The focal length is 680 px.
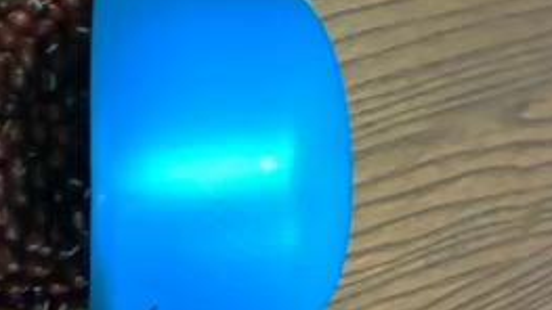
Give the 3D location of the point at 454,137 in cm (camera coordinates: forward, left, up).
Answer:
(33.0, -7.7, 0.9)

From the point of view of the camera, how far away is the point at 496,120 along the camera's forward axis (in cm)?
34.6

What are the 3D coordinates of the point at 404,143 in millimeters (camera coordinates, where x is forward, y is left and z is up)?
(312, -53, 5)

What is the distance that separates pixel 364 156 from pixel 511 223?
0.095m

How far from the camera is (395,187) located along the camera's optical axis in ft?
1.019

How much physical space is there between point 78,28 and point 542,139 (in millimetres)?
262

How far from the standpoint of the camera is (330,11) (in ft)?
0.942

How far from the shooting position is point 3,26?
0.531 feet

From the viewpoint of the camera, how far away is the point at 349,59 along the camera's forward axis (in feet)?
0.963

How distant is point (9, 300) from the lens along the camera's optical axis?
16.2 centimetres

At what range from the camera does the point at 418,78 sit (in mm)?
316

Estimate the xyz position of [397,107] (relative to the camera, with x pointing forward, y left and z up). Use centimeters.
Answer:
(31.0, -5.0, 2.1)

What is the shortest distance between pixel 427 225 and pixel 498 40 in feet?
0.311

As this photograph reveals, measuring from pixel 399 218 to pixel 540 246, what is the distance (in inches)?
3.60

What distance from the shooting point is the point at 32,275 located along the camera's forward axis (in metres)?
0.164

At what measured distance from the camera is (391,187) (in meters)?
0.309
